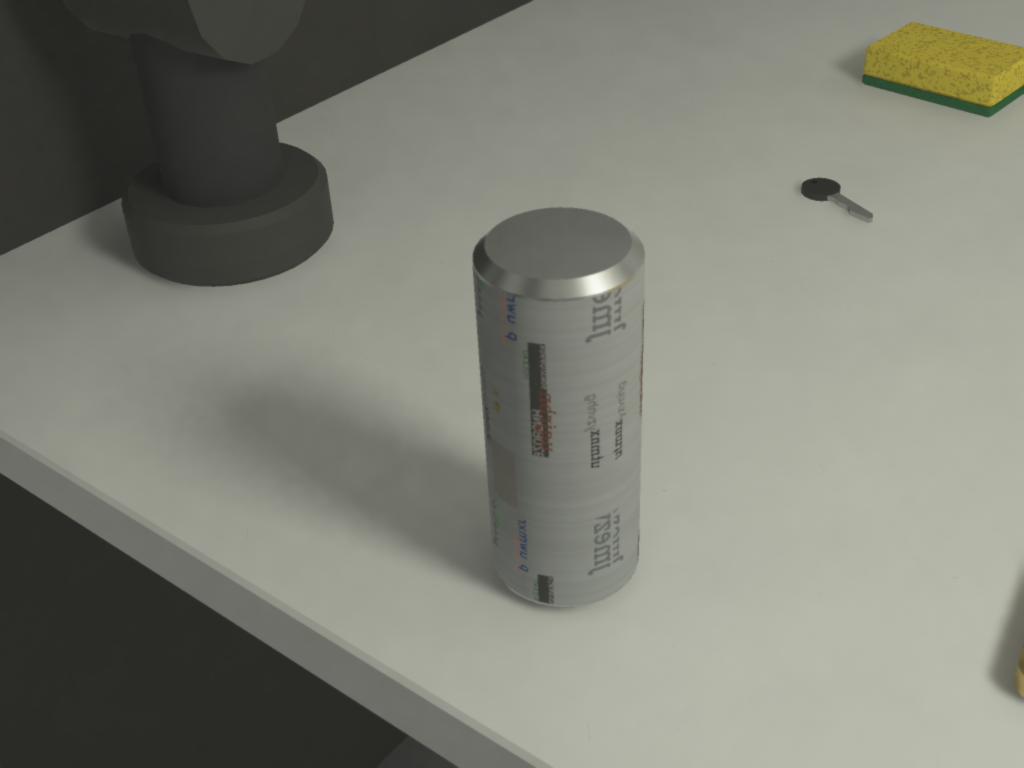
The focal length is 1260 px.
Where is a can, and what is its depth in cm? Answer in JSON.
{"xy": [562, 400], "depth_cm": 38.7}
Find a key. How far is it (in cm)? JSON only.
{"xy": [833, 194], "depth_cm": 68.0}
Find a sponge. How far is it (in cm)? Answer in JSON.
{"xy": [946, 68], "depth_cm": 76.1}
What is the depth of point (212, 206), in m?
0.629
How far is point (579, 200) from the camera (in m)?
0.694
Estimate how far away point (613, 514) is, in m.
0.421
